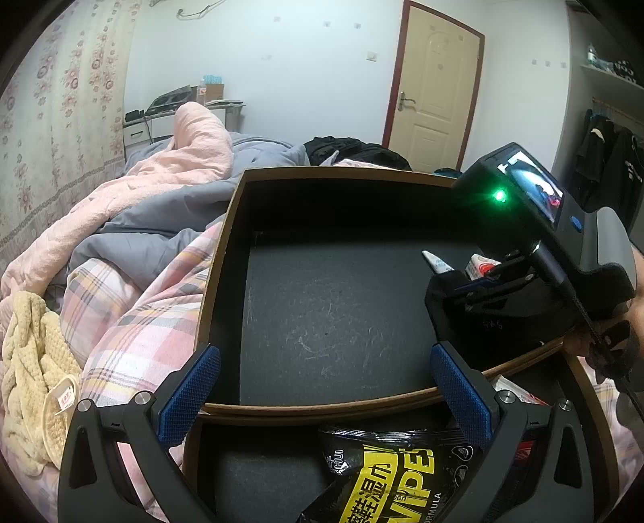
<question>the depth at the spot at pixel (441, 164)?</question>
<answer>1.998 metres</answer>
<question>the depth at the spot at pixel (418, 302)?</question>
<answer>0.238 metres</answer>
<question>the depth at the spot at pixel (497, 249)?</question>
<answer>0.273 metres</answer>
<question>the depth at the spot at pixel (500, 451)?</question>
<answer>0.040 metres</answer>
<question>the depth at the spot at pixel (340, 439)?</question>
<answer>0.124 metres</answer>
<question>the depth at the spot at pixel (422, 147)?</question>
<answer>1.882 metres</answer>
